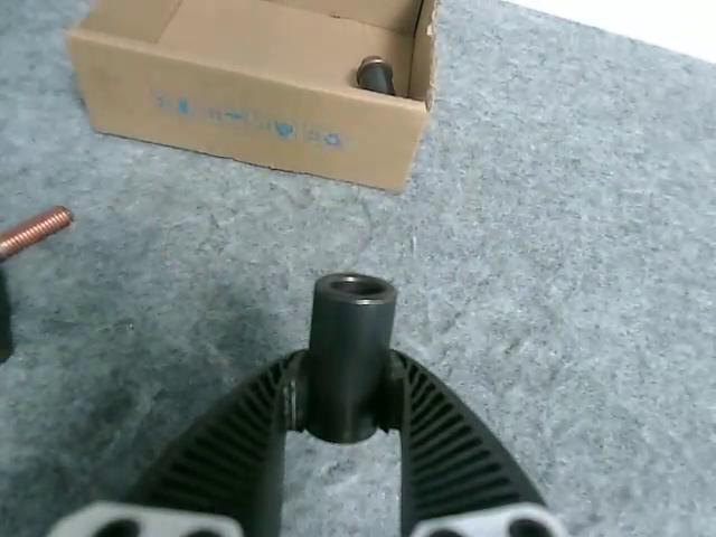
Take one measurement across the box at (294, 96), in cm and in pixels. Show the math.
Actual size ≈ 15.4 cm
Opposite edges: (82, 96), (432, 96)
Size in the image = 432 - 82 = 350 px
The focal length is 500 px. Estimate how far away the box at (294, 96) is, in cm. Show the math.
Distance from the camera = focal length · actual size / size in the image = 500 · 15.4 / 350 = 22.0 cm
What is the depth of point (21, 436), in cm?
16.3
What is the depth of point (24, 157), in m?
0.226
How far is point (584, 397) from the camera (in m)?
0.204
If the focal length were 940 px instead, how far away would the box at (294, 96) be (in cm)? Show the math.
Distance from the camera = focal length · actual size / size in the image = 940 · 15.4 / 350 = 41.4 cm
